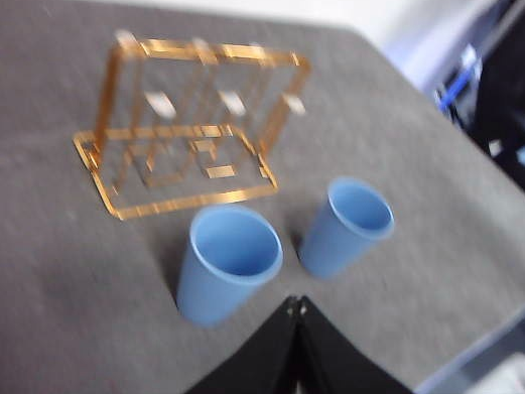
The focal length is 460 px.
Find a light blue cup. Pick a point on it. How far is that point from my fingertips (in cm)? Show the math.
Where the fingertips would meet: at (296, 311), depth ≈ 13.3 cm
Light blue cup: at (234, 251), depth ≈ 45.2 cm
Forward = object depth − fingertip depth = 45.2 − 13.3 = 31.9 cm
Right of the fingertips ≈ -6.2 cm
Down from the fingertips ≈ 0.5 cm
Straight-line distance = √(forward² + right² + down²) = √(31.9² + (-6.2)² + 0.5²) = 32.5 cm
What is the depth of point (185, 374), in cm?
41.8
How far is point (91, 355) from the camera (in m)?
0.396
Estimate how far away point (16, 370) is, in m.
0.366
